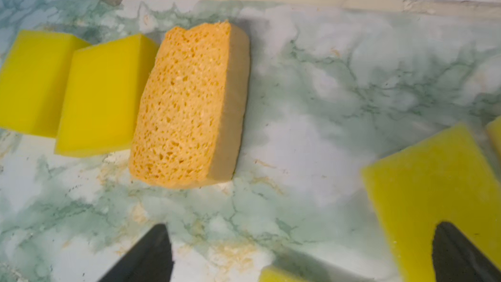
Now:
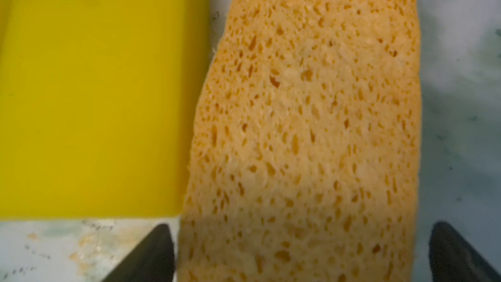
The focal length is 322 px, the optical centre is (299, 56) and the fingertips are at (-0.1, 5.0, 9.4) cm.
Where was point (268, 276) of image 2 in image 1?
[163, 161]
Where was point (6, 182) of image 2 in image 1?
[68, 136]
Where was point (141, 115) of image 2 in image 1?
[121, 105]
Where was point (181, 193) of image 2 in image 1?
[133, 132]
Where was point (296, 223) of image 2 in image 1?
[175, 139]
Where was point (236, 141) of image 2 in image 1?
[155, 109]
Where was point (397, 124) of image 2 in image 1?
[216, 93]
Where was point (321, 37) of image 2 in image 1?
[192, 61]
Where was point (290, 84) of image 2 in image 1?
[178, 83]
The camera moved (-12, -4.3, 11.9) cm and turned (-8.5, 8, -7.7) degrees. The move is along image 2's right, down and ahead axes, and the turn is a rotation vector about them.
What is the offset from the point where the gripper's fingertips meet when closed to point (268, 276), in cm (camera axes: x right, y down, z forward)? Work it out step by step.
Same point in image 1: (163, 161)
Lens distortion: small
With the camera's turn undone = (163, 161) rotated by (8.5, -8, 7.7) degrees = (102, 93)
Shift in y = 93 − 276 = -183 px
Pixels from centre = 93 − 56 = 37 px
Depth = (focal length × move down − pixels from centre × move ahead) ÷ shift = (322 × (-4.3) − 37 × 11.9) ÷ (-183) = (-1384.6 − 440.3) ÷ (-183) = -1824.9 ÷ (-183) = 10.0 cm
Right of the camera ≈ -1.0 cm
Down from the camera ≈ 6.4 cm
From the fingertips = (right, down, depth) − fingertips = (-1.0, 6.4, 10.0) − (-0.1, 5.0, 9.4) = (-0.9, 1.4, 0.6) cm
Between the fingers? maybe
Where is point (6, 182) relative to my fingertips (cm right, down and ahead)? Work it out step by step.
Same point in image 1: (68, 136)
Lens distortion: small
With the camera's turn undone = (68, 136) rotated by (8.5, -8, 7.7) degrees = (-9, 56)
Shift in y = 56 − 182 = -126 px
Pixels from centre = 56 − 56 = 0 px
Depth = (focal length × move down − pixels from centre × move ahead) ÷ shift = (322 × (-4.3) − 0 × 11.9) ÷ (-126) = (-1384.6 − 0) ÷ (-126) = -1384.6 ÷ (-126) = 11.0 cm
Right of the camera ≈ -10.1 cm
Down from the camera ≈ 4.1 cm
From the fingertips = (right, down, depth) − fingertips = (-10.1, 4.1, 11.0) − (-0.1, 5.0, 9.4) = (-10.0, -0.9, 1.6) cm
Between the fingers? no
